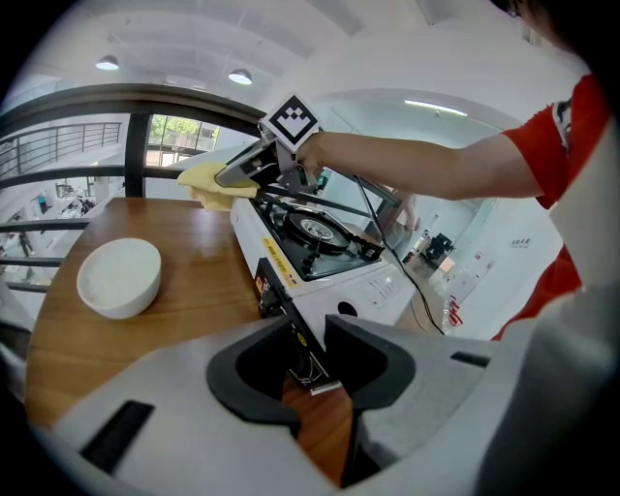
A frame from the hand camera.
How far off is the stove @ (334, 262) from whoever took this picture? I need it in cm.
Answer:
Somewhere near 20.6cm.
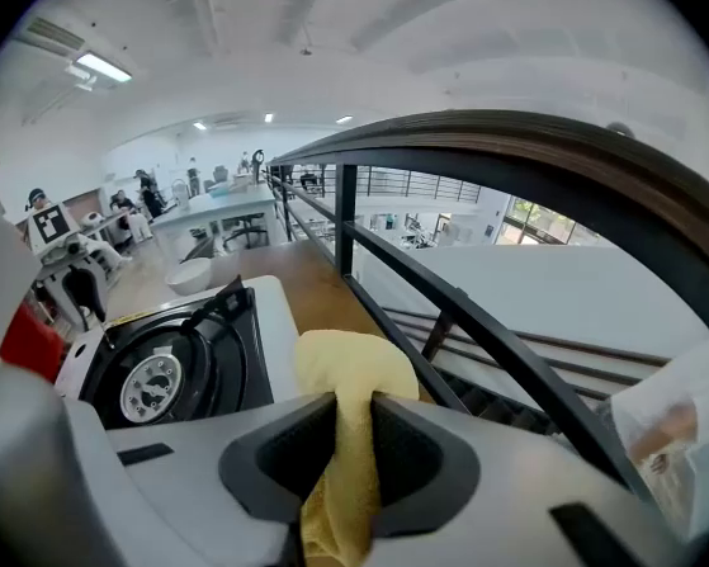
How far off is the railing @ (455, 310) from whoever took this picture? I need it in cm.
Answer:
Somewhere near 25.6cm.
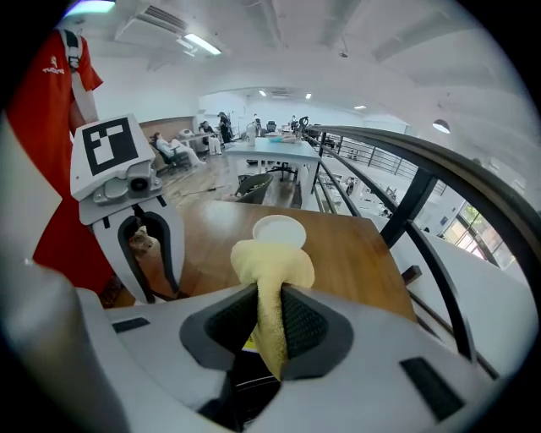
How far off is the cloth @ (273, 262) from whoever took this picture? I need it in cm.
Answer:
Somewhere near 10.9cm.
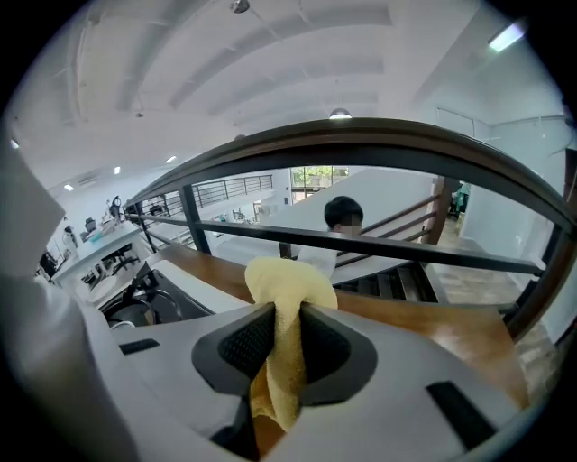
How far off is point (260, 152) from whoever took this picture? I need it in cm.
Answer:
Somewhere near 24.5cm.
